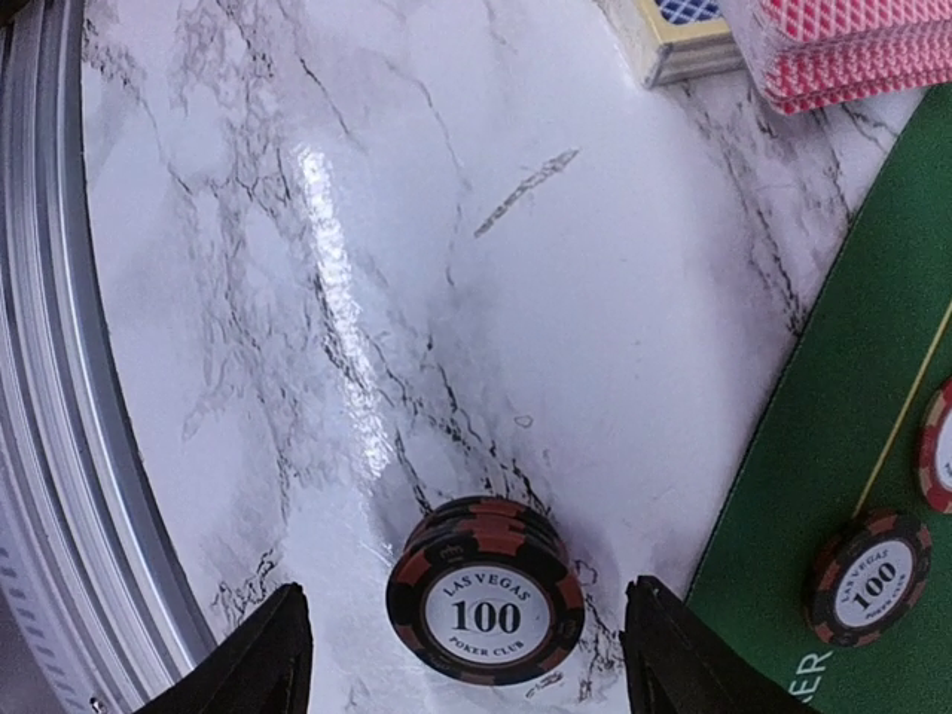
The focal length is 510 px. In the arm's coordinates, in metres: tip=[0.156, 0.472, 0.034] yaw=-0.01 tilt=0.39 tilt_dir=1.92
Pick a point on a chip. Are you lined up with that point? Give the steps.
Chip: at (867, 579)
Spot straight below the gripper: (470, 608)
Error right in the picture ≈ 0.100 m
Error up in the picture ≈ -0.006 m (measured parallel to the ground, though from here the point appears above the landing spot)
Picture right, in the arm's axes = (cos(yaw), sin(yaw)) = (cos(-0.01), sin(-0.01)) = (1.000, -0.010)
Picture up, in the arm's axes = (-sin(yaw), cos(yaw)) = (0.010, 1.000)
Move = error right × picture right + error up × picture up = 0.100 × (1.000, -0.010) + (-0.006) × (0.010, 1.000) = (0.100, -0.007) m
Goal = tip + move = (0.156, 0.472) + (0.100, -0.007) = (0.256, 0.465) m
Distance to move = √(0.100² + (-0.007)²) = 0.100 m
Lined up (within 0.02 m)? 0.100 ≥ 0.02, so no
